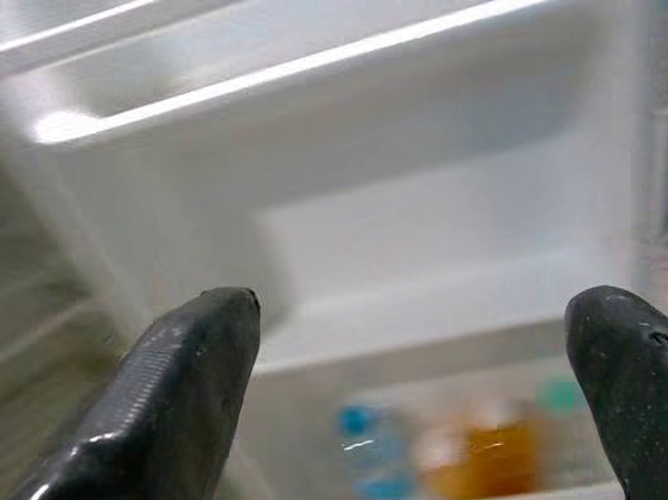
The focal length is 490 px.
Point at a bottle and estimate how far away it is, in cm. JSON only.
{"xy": [375, 446], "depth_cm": 50.5}
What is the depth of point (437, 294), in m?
0.413
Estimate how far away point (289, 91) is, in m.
0.293
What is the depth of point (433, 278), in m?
0.421
